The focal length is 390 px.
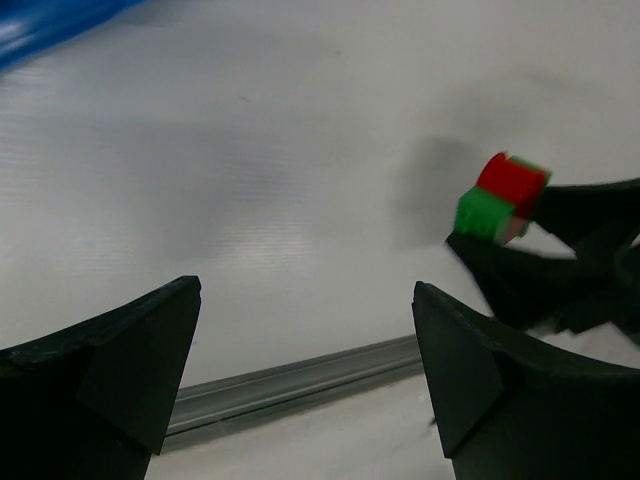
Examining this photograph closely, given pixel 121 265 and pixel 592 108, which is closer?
pixel 121 265

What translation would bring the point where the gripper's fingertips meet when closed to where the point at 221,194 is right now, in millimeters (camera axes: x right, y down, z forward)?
(-65, -52, 133)

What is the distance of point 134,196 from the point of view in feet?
0.834

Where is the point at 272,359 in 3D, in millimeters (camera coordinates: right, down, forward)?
(-45, 110, 373)

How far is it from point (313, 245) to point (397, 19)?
0.621ft

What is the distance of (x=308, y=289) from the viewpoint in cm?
36.0

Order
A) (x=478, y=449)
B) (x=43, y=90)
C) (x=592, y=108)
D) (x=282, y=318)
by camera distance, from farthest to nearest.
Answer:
(x=592, y=108) > (x=282, y=318) > (x=43, y=90) > (x=478, y=449)

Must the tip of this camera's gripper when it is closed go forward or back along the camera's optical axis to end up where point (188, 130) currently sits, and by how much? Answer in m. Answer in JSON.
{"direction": "forward", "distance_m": 0.105}

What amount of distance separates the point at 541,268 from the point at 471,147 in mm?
195

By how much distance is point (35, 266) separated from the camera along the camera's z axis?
24.2cm

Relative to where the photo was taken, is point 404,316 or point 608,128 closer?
point 404,316

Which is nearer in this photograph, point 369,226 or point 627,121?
point 369,226

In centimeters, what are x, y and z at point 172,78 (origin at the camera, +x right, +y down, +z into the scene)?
(-9.0, -10.1, 23.8)

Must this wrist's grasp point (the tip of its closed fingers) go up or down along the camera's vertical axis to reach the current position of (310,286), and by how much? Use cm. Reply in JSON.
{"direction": "down", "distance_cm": 2.2}

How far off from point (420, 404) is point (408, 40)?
0.449 metres

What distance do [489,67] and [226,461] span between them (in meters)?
0.456

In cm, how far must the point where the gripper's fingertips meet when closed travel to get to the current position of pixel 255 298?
19.4

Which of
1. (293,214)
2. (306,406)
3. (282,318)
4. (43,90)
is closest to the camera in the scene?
(43,90)

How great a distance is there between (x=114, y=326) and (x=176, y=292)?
34 mm

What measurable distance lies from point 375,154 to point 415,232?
4.07 inches

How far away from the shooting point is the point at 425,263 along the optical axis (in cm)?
42.7

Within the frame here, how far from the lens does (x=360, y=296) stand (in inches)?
15.62

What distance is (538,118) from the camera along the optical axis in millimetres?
425

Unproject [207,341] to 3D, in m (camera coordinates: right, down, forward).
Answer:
(-0.094, 0.082, 0.328)

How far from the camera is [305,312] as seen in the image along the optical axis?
36.9 centimetres

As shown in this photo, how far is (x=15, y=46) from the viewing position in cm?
16.1

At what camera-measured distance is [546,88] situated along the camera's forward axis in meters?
0.412
